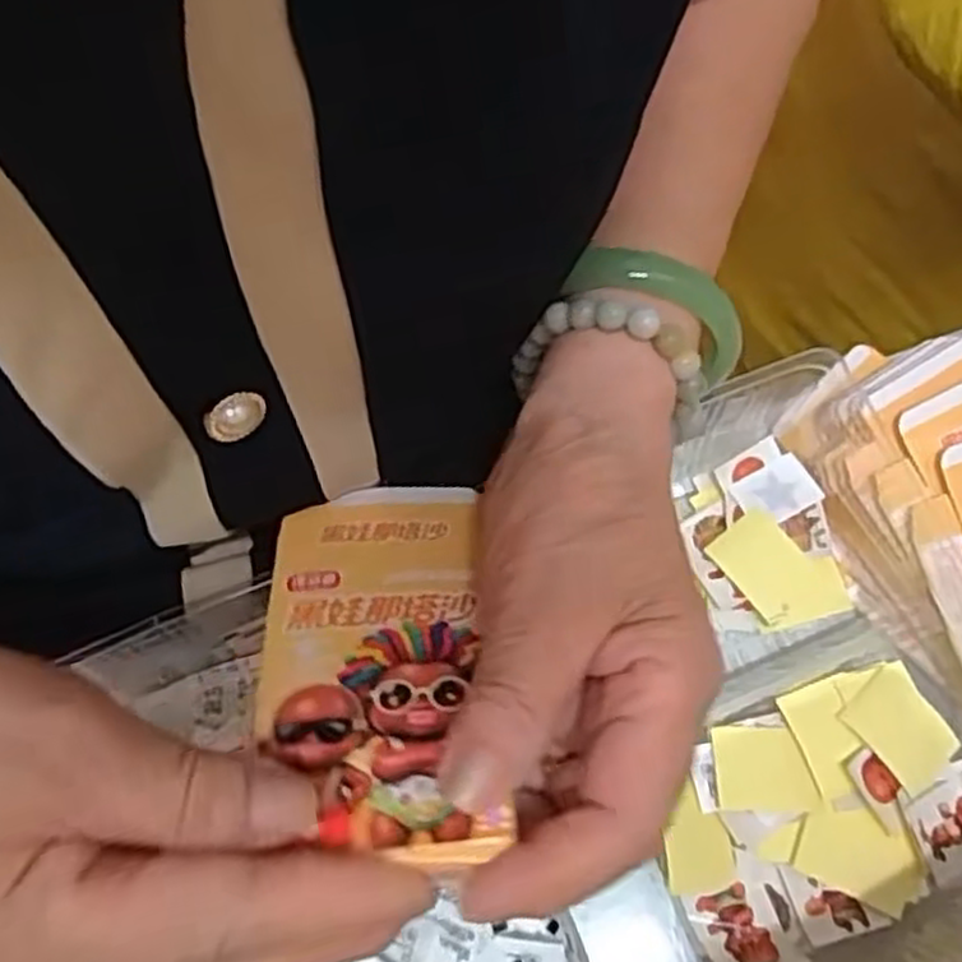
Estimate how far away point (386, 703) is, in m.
0.25
